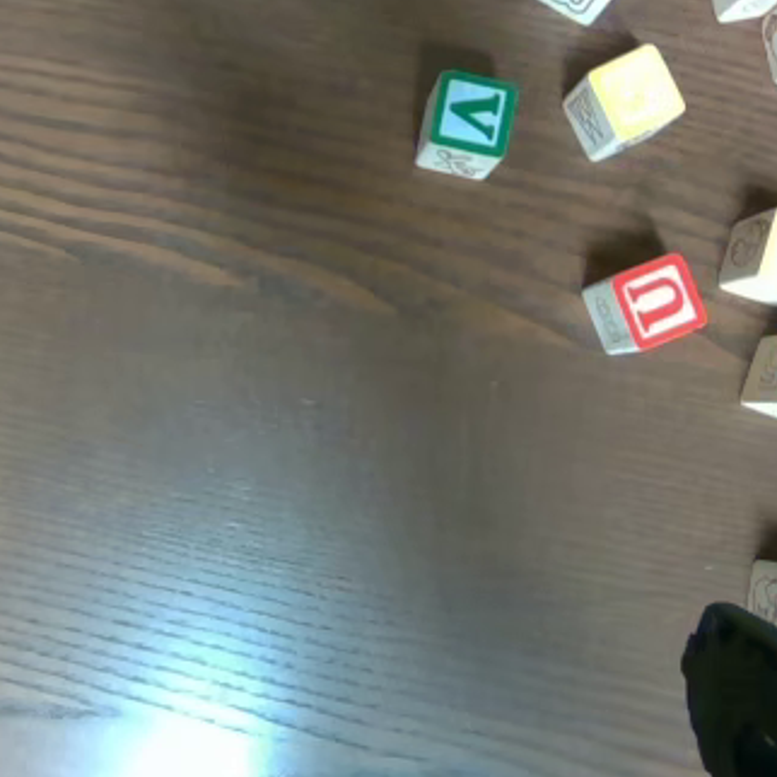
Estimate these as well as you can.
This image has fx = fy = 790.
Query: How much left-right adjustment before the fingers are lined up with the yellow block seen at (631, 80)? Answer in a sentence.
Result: In the left-right direction, the yellow block seen at (631, 80) is displaced from the claw by 0.126 metres right.
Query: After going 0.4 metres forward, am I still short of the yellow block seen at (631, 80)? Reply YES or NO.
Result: NO
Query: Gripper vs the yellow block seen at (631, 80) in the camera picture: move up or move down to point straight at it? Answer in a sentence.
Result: Going by the hand-eye camera, the hand must shift toward the yellow block seen at (631, 80) up.
